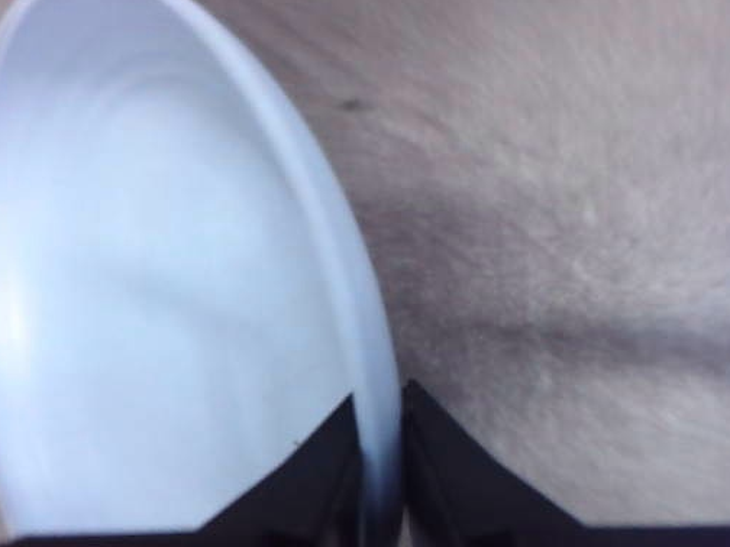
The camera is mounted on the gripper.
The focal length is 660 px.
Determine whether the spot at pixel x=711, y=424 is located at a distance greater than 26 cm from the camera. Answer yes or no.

No

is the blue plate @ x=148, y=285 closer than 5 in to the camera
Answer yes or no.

No

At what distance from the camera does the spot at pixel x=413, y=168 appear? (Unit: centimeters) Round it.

18

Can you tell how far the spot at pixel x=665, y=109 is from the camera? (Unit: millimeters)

153

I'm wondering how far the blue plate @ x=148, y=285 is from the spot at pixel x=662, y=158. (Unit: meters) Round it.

0.14

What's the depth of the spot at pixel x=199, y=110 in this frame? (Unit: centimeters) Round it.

17

